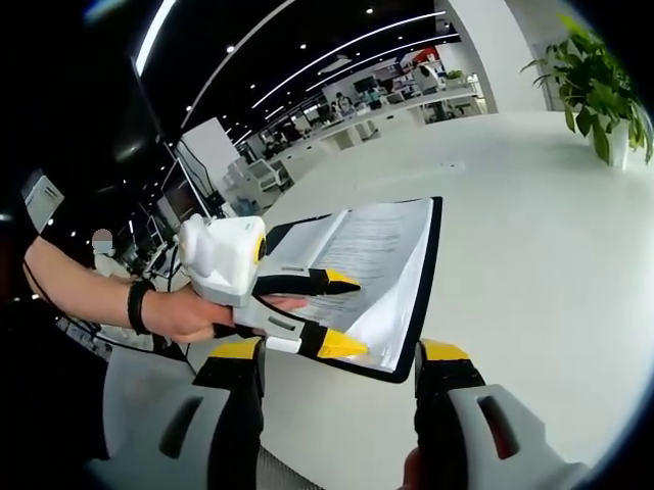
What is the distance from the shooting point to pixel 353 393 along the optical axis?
17.9cm

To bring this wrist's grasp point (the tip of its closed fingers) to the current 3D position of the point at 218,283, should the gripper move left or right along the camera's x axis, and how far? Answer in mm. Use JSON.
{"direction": "left", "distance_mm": 102}

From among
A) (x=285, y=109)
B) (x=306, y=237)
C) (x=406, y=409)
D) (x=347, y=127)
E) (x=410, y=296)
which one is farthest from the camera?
(x=285, y=109)

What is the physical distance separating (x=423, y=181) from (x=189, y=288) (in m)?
0.469

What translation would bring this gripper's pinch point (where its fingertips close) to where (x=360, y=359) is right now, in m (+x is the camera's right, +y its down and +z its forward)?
(0.021, 0.048, 0.069)

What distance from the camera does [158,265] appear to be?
652mm

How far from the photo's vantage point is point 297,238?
0.498 metres

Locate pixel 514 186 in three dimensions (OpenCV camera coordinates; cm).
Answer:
(32.0, -11.4, 27.5)

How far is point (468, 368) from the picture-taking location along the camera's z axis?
0.213 ft

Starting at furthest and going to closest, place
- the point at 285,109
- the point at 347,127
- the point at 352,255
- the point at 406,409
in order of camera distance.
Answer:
1. the point at 285,109
2. the point at 347,127
3. the point at 352,255
4. the point at 406,409

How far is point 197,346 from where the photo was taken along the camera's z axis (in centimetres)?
36.1

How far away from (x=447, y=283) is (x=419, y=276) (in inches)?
1.42

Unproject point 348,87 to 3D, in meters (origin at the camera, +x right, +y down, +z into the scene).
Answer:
(0.344, -4.153, 4.369)

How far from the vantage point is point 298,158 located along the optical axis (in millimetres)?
2783

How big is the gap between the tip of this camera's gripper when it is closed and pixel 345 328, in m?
0.111

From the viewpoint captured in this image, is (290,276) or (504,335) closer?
(504,335)

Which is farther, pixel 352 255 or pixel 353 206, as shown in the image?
pixel 353 206

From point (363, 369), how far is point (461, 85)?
4698 mm

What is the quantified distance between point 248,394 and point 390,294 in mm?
204

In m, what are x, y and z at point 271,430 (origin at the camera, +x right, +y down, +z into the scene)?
(-0.072, 0.204, 0.172)

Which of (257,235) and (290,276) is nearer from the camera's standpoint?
(257,235)

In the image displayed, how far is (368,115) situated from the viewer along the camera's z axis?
2.448 m

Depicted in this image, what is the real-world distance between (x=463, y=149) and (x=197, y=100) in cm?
434.2

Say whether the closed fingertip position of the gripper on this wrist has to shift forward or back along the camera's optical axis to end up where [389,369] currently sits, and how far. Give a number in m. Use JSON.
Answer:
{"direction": "forward", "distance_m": 0.054}

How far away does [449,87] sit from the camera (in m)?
2.937

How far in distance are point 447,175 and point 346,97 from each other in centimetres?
552.8

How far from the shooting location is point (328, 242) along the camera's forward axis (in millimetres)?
396
